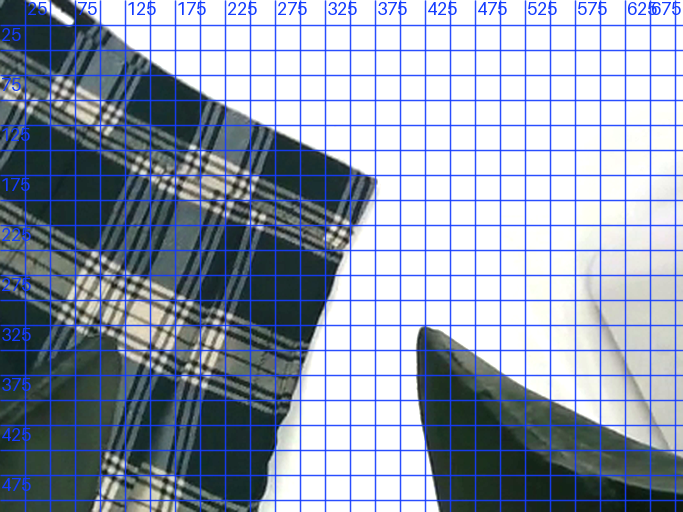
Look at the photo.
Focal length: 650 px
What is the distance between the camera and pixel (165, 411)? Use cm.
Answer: About 31.3 centimetres.
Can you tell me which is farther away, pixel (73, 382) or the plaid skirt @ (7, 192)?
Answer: The plaid skirt @ (7, 192).
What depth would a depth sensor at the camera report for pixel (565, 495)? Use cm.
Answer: About 7.2 centimetres.
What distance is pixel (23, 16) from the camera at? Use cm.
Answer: About 32.9 centimetres.
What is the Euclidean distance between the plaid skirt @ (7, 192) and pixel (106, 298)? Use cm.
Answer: About 7.4 centimetres.
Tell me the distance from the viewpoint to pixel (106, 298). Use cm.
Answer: About 31.9 centimetres.
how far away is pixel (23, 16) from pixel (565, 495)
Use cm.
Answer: About 35.4 centimetres.
